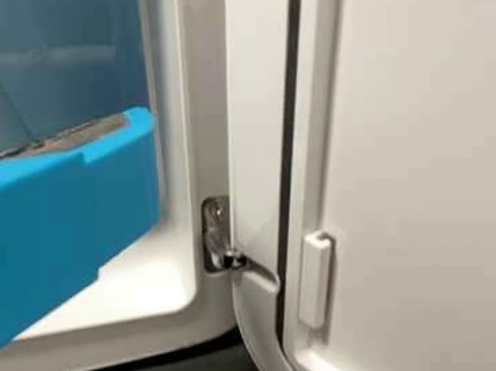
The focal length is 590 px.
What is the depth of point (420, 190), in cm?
14.8
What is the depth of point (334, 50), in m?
0.154
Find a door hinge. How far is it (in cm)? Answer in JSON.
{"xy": [221, 256], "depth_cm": 21.7}
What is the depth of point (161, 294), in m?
0.253
